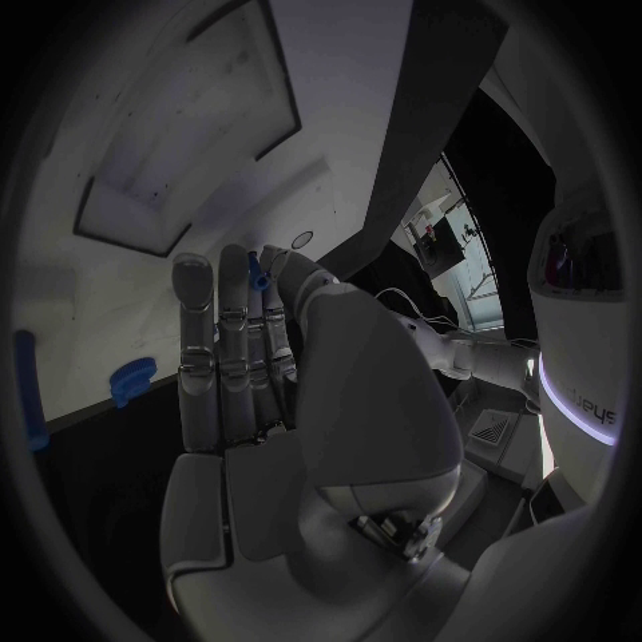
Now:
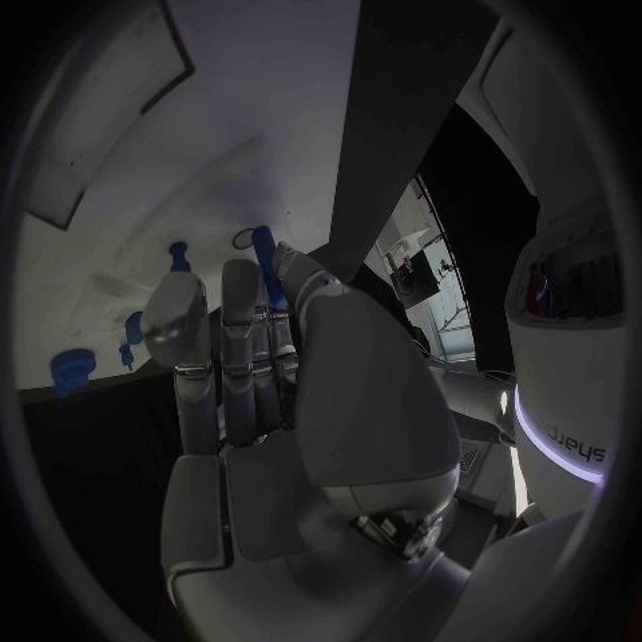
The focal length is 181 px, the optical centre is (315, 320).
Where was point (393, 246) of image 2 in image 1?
[415, 216]
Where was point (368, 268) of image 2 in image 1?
[393, 242]
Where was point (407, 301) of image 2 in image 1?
[432, 271]
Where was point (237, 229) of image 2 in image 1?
[297, 233]
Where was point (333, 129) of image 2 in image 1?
[377, 143]
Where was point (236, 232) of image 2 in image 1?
[295, 235]
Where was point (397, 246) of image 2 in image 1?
[419, 216]
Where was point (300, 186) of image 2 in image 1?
[347, 190]
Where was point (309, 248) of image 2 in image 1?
[346, 236]
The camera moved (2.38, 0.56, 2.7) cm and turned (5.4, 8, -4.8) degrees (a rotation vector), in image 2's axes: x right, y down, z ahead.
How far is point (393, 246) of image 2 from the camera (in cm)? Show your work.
Match in image 1: (415, 216)
Lens distortion: too large to triangulate
Depth ~ 142.7 cm
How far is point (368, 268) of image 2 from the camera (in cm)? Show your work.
Match in image 1: (393, 242)
Lens distortion: too large to triangulate
Depth ~ 141.5 cm
